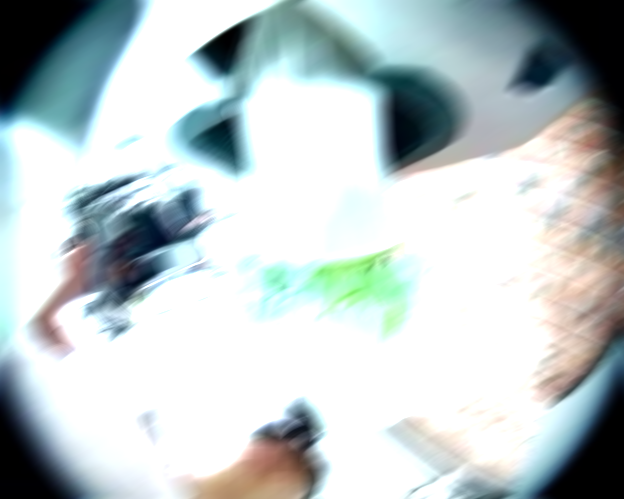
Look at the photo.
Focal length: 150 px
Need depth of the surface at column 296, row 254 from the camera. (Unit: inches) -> ~2.4 inches
